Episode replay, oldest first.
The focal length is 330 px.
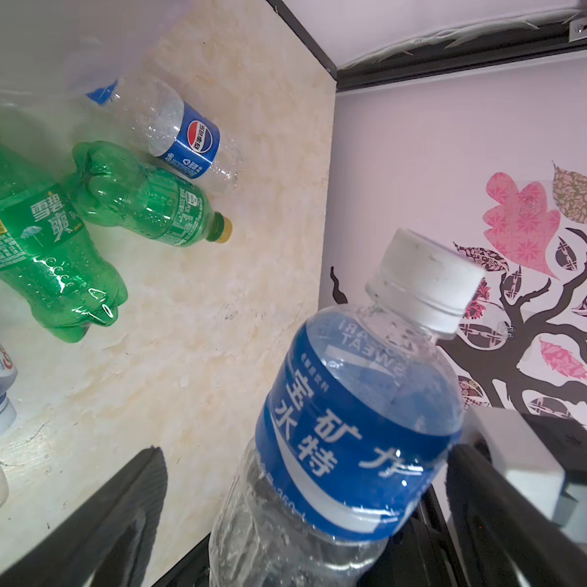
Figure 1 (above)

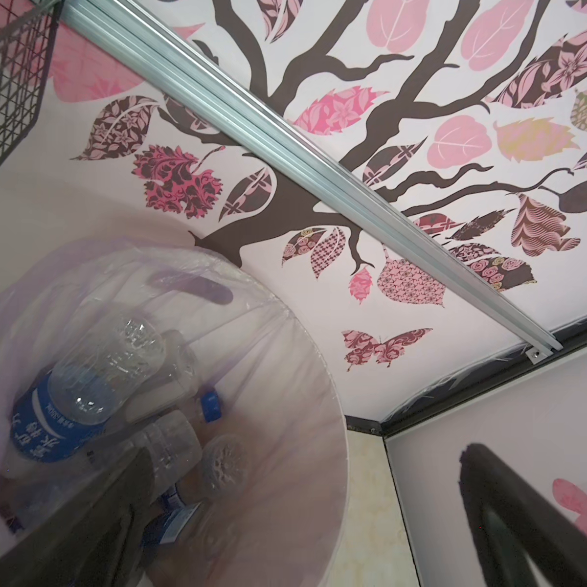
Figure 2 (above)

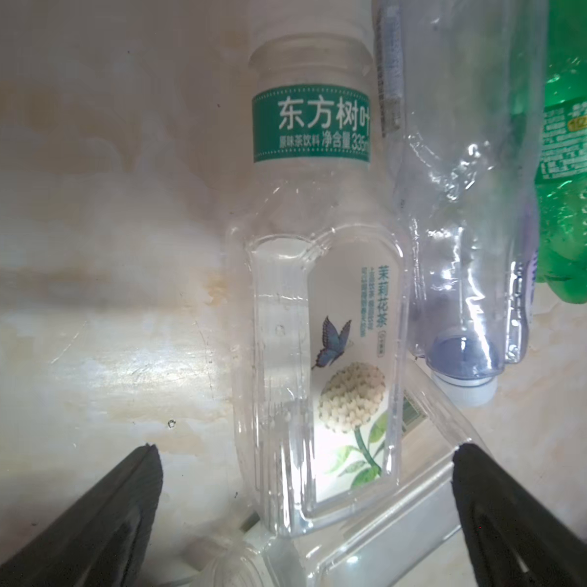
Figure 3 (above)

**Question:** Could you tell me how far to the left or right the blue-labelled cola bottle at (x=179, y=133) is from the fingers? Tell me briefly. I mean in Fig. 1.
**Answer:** 4.2 in left, roughly.

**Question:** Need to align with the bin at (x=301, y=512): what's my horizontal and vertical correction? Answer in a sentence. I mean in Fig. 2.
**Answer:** Slide 0.0 in right and 8.0 in down.

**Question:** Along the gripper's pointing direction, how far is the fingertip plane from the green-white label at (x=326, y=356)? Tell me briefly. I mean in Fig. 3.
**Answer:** The green-white label at (x=326, y=356): 0.7 in.

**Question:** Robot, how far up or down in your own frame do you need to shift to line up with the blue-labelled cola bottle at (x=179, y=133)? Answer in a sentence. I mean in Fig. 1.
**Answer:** Shift 2.6 in up to line up.

